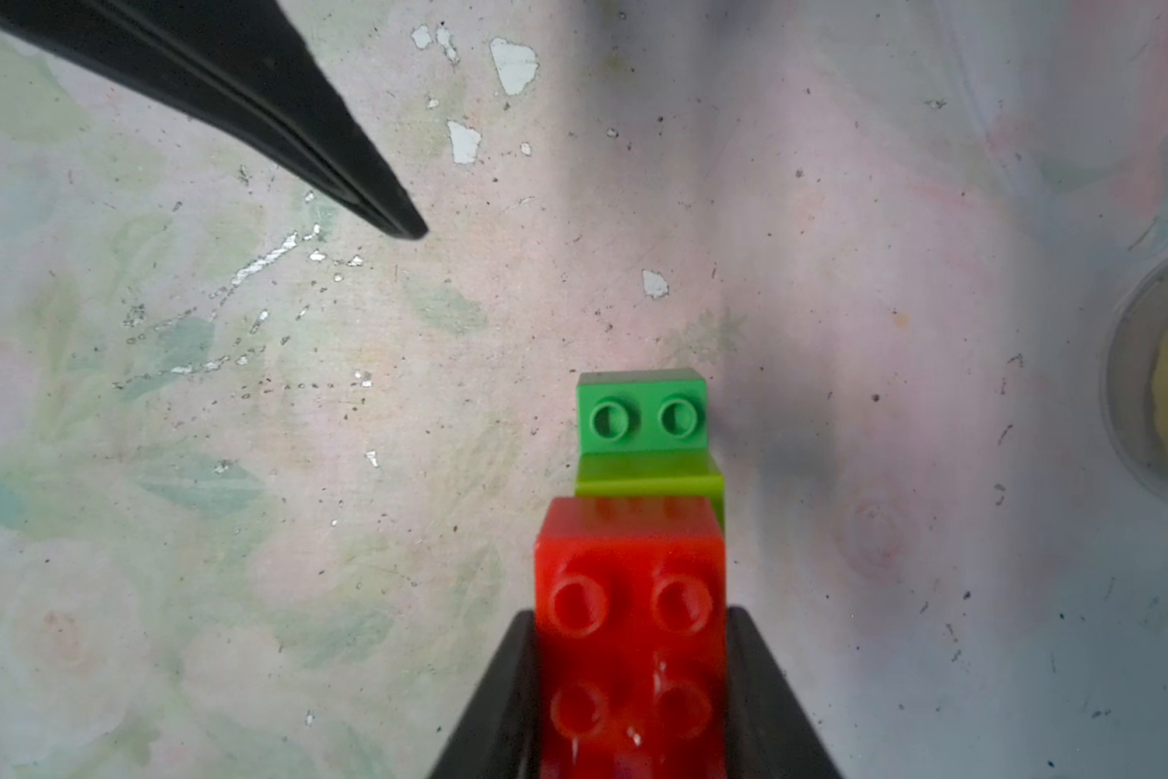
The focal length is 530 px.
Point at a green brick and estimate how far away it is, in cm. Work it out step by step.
Position in the image: (644, 409)
Edges: (579, 413), (706, 408)
Size in pixels = sqrt((706 - 579)^2 + (413 - 408)^2) = 127 px
Physical size: about 2.7 cm
Depth = focal length * physical size / size in pixels = 530 * 2.7 / 127 = 11.3 cm
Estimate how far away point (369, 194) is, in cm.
9.5
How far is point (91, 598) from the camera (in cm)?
22.5
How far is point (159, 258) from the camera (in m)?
0.216
